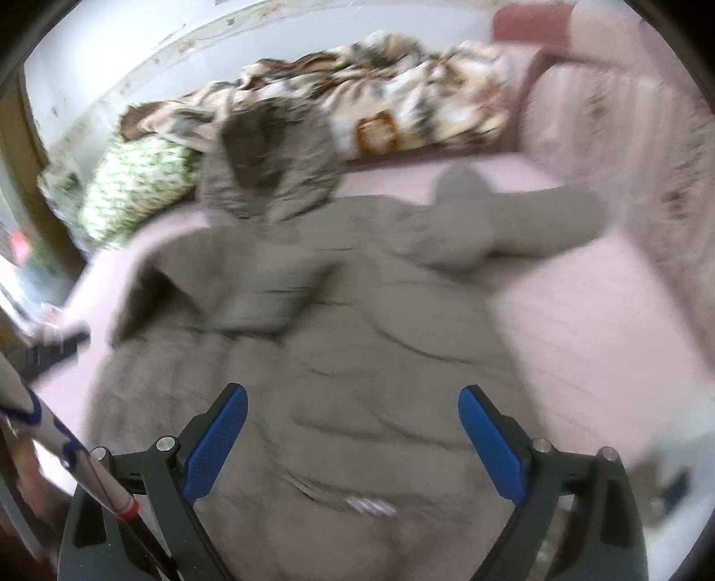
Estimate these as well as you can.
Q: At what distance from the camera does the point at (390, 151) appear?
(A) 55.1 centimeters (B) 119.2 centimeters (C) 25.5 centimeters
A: A
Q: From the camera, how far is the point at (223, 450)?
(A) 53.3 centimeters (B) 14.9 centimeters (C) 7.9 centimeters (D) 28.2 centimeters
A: C
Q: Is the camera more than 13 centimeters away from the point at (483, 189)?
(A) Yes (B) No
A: A
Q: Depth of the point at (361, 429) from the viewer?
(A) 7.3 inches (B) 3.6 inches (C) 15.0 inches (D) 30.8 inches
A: A
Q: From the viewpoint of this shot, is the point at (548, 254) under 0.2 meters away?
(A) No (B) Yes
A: A
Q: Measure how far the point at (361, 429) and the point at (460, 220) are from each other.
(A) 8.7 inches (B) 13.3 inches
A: A
